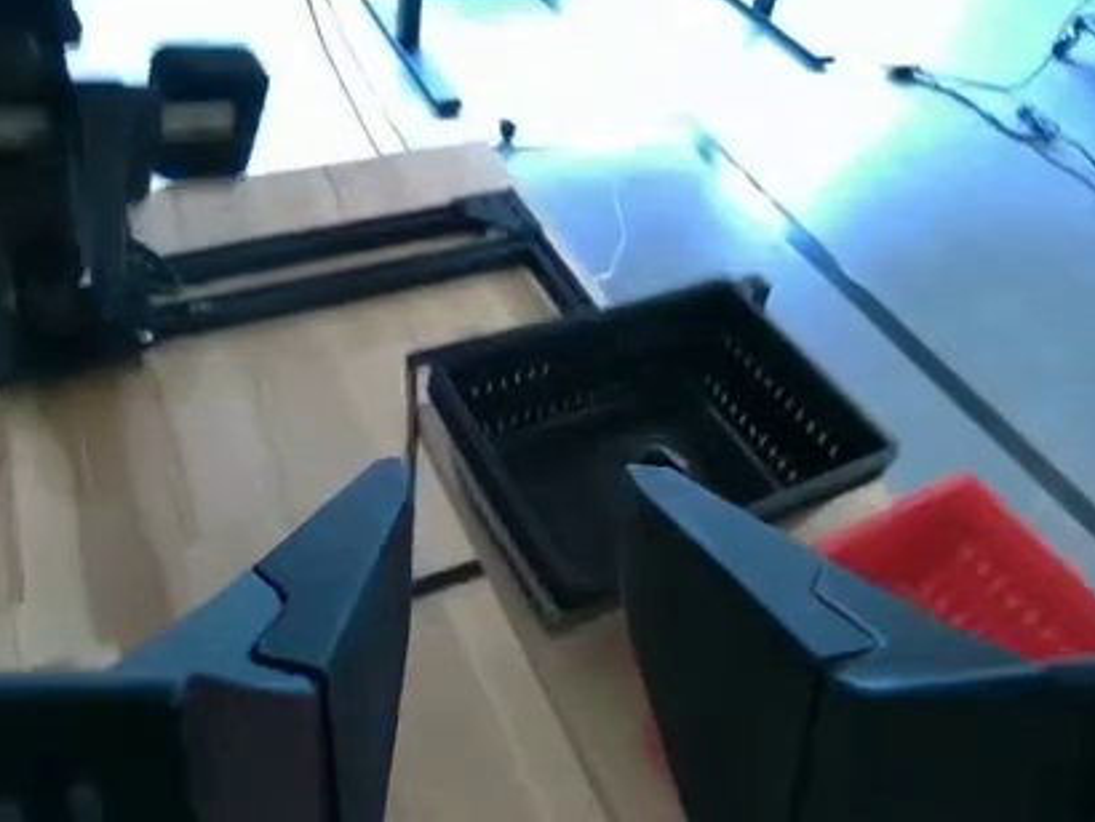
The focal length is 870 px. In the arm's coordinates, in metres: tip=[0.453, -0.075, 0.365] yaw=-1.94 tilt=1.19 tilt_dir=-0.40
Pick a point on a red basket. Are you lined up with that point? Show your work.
Red basket: pixel (970, 569)
Spot straight below the gripper: below the image
Gap right in the image ≈ 0.203 m
Gap up in the image ≈ 0.113 m
Image right, in the arm's axes = (cos(yaw), sin(yaw)) = (cos(-1.94), sin(-1.94)) = (-0.361, -0.933)
Image up, in the arm's axes = (-sin(yaw), cos(yaw)) = (0.933, -0.361)
Move = gap right · image right + gap up · image up = 0.203 · (-0.361, -0.933) + 0.113 · (0.933, -0.361) = (0.032, -0.230) m
Goal = tip + move = (0.453, -0.075) + (0.032, -0.230) = (0.485, -0.305) m
Distance to move = √(0.032² + (-0.230)²) = 0.232 m
Lined up (within 0.02 m)? 0.232 ≥ 0.02, so no
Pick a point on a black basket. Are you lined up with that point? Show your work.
Black basket: pixel (652, 406)
Spot straight below the gripper: below the image
Gap right in the image ≈ 0.111 m
Gap up in the image ≈ 0.223 m
Image right, in the arm's axes = (cos(yaw), sin(yaw)) = (cos(-1.94), sin(-1.94)) = (-0.361, -0.933)
Image up, in the arm's axes = (-sin(yaw), cos(yaw)) = (0.933, -0.361)
Move = gap right · image right + gap up · image up = 0.111 · (-0.361, -0.933) + 0.223 · (0.933, -0.361) = (0.168, -0.184) m
Goal = tip + move = (0.453, -0.075) + (0.168, -0.184) = (0.621, -0.259) m
Distance to move = √(0.168² + (-0.184)²) = 0.249 m
Lined up (within 0.02 m)? 0.249 ≥ 0.02, so no
